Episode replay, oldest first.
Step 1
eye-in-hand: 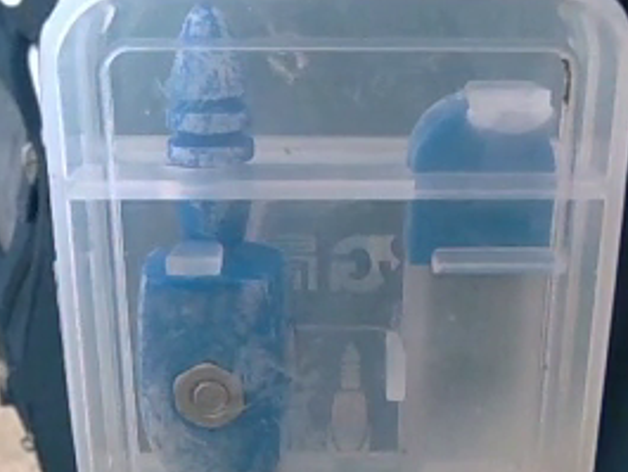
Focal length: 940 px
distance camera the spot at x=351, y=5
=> 0.068 meters
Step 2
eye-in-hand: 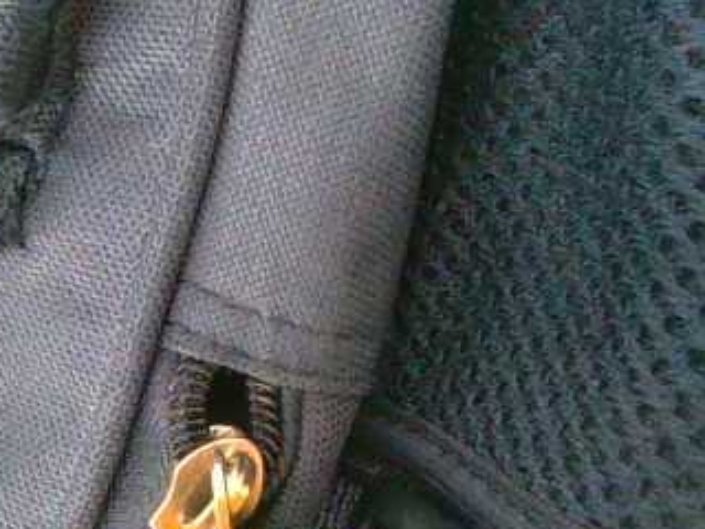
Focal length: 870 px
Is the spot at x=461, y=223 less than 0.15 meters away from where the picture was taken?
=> yes
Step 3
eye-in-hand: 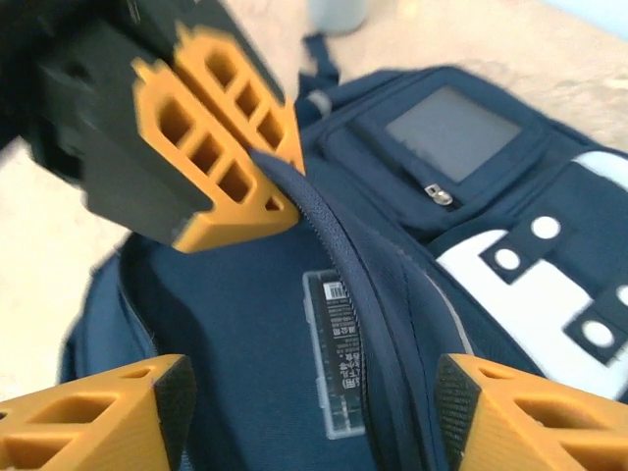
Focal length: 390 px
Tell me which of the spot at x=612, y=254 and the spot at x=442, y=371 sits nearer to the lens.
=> the spot at x=442, y=371
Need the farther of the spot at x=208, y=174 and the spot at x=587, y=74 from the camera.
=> the spot at x=587, y=74
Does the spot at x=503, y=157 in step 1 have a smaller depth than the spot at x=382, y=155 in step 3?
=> yes
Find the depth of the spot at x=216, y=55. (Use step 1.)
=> 0.069 meters
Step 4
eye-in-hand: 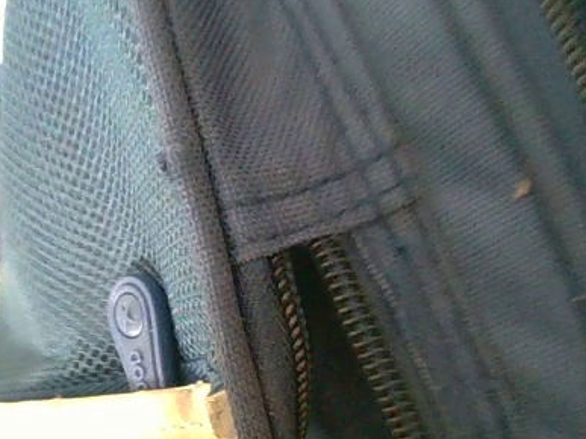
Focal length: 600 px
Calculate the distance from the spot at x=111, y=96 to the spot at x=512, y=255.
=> 0.069 meters
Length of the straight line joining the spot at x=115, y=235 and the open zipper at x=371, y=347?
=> 0.047 meters
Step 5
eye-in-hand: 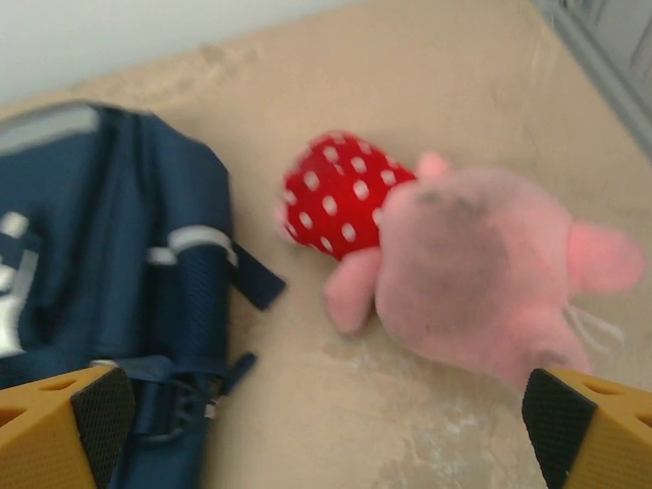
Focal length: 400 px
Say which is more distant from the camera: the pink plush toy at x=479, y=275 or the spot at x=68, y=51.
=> the spot at x=68, y=51
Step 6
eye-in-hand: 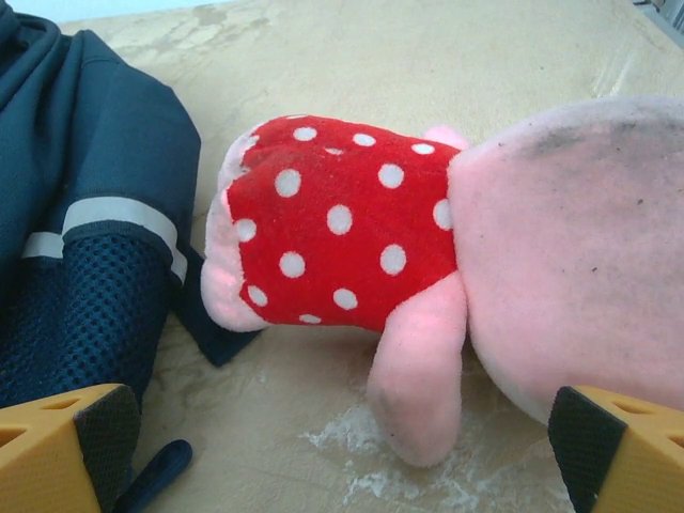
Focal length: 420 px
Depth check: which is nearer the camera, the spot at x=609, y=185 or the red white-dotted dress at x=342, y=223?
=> the spot at x=609, y=185
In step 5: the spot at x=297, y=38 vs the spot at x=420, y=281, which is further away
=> the spot at x=297, y=38
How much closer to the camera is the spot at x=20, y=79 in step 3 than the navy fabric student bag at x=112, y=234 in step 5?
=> 0.159 meters
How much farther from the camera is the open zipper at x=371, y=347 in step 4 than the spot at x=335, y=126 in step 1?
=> 0.022 meters
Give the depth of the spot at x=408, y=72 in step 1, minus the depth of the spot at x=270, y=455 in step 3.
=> -0.112 meters
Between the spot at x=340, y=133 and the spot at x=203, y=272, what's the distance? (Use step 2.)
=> 0.018 meters
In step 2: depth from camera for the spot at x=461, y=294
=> 0.097 meters
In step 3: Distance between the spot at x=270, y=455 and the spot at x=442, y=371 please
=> 0.127 meters
